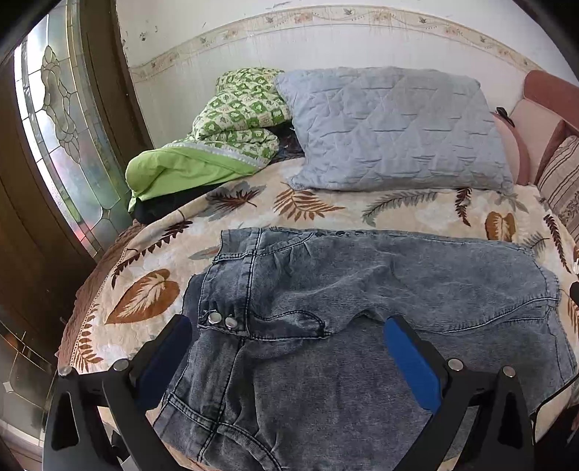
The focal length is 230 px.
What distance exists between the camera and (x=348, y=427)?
0.159 m

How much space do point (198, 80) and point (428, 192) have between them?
101.3 centimetres

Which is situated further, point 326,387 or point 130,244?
point 130,244

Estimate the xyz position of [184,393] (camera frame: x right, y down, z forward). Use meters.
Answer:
(-0.118, 0.174, 0.186)

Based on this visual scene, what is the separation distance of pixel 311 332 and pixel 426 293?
0.167 meters

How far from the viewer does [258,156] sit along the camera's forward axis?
1.894 ft

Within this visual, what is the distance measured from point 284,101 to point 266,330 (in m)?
0.624

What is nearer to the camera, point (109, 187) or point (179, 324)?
point (179, 324)

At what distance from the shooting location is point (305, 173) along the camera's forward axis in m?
0.555

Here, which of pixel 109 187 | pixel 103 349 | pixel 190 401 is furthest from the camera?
pixel 109 187

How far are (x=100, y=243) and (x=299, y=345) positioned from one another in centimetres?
92.8

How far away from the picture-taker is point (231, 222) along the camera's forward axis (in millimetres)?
476

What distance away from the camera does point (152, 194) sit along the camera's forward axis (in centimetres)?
52.5

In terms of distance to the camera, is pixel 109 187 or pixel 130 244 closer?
pixel 130 244

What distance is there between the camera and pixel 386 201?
0.470m

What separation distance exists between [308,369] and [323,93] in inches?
22.87

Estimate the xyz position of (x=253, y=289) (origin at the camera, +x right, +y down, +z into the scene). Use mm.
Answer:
(-44, 65, 269)

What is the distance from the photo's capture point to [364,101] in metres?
0.477

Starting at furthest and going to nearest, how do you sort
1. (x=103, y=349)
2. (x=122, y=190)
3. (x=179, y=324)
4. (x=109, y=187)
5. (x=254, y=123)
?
(x=122, y=190)
(x=109, y=187)
(x=254, y=123)
(x=103, y=349)
(x=179, y=324)

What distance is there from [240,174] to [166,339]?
533 mm

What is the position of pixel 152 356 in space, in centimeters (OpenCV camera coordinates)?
(-5.4, 4.6, 6.7)

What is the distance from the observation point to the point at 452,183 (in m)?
0.460

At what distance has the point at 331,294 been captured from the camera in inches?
9.83
